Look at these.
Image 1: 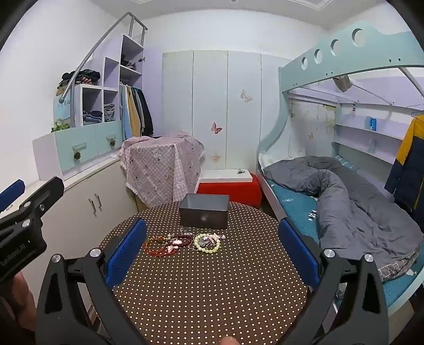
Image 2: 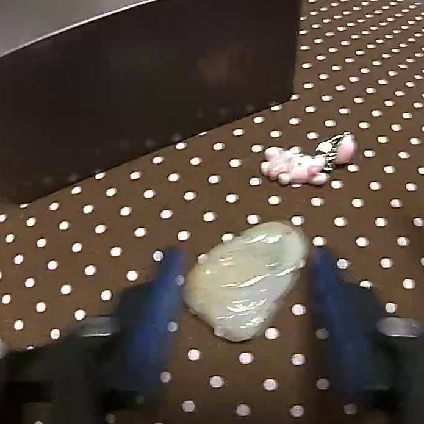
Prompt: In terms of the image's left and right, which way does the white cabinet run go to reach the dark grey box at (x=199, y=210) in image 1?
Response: right

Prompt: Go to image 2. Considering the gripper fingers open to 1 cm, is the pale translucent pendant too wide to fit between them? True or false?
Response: True.

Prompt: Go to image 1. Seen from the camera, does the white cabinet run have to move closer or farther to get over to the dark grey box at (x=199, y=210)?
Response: closer

